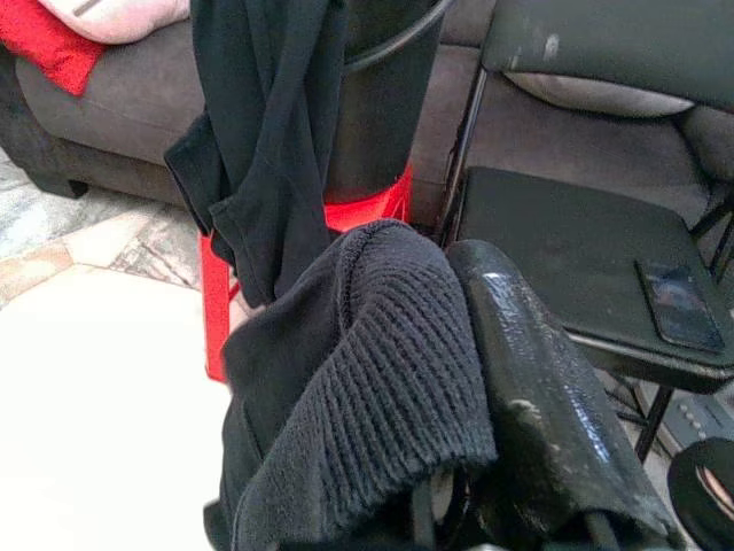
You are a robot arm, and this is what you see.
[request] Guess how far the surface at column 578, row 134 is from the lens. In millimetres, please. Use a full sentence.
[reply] Measured from the camera, the surface at column 578, row 134 is 866 mm away.
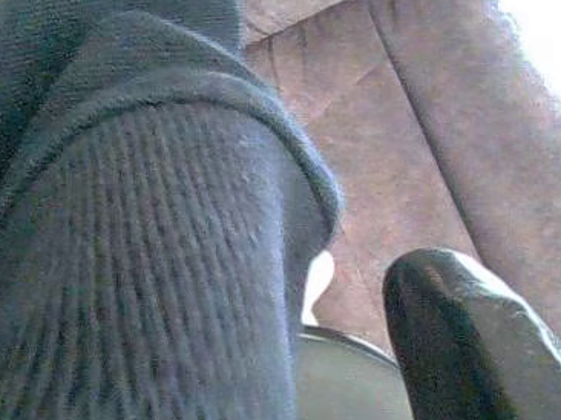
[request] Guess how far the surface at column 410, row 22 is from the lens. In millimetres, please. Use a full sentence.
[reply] Measured from the camera, the surface at column 410, row 22 is 922 mm away.
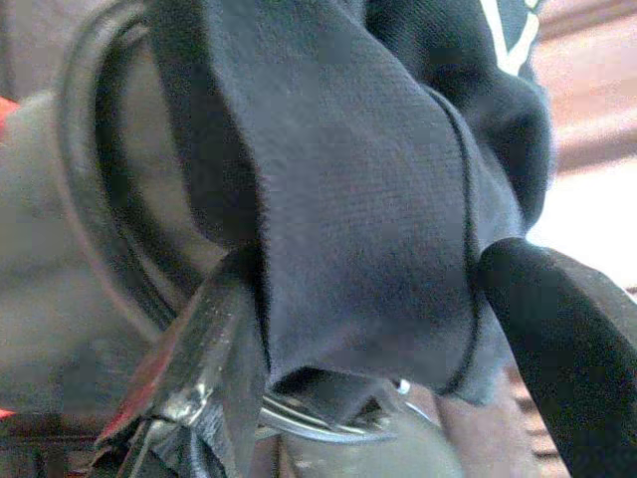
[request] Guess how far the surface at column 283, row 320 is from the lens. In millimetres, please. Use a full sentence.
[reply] Measured from the camera, the surface at column 283, row 320 is 78 mm away.
